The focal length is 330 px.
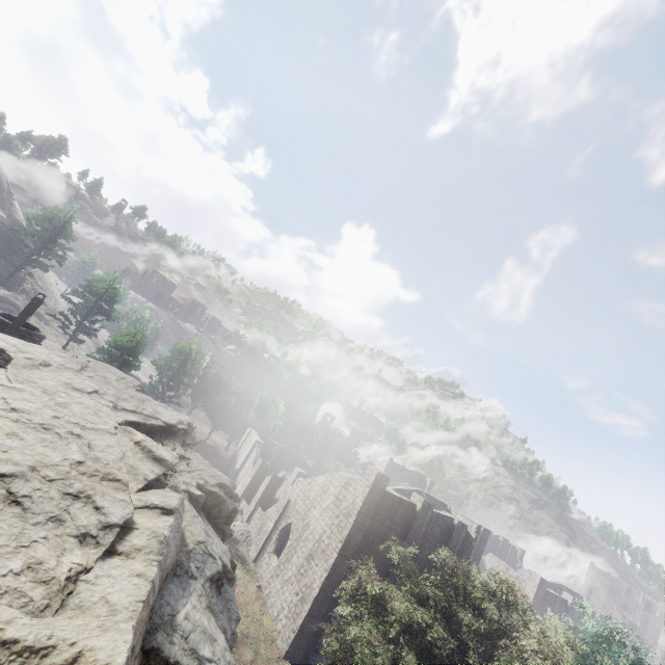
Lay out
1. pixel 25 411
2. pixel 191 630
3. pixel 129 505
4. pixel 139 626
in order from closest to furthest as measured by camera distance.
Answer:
1. pixel 139 626
2. pixel 191 630
3. pixel 129 505
4. pixel 25 411

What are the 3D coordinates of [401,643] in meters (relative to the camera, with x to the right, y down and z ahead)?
(2.51, 11.30, 12.07)

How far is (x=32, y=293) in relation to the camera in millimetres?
45250

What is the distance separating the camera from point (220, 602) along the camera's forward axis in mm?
7637

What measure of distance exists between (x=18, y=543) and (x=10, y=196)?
66.3m

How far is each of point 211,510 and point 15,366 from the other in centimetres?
708

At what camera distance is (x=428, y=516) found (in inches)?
1003

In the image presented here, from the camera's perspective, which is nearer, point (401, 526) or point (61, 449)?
point (61, 449)

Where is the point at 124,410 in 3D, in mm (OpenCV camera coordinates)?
(-6687, 2518, 10672)

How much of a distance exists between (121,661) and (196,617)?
130 inches

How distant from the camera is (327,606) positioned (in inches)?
872

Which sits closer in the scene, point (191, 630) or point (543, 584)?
point (191, 630)

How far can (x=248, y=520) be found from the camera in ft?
113

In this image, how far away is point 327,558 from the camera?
899 inches

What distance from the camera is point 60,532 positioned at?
4.73 m

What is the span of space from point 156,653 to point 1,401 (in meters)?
5.40

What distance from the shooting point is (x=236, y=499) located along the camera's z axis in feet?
41.3

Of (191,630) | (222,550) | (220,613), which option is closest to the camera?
(191,630)

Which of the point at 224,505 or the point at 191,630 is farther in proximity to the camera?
the point at 224,505

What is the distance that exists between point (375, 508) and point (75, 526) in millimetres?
22054

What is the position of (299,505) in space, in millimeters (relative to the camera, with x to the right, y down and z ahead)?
(-2887, 15260, 29328)

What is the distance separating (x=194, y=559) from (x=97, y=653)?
4.88m

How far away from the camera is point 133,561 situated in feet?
16.7
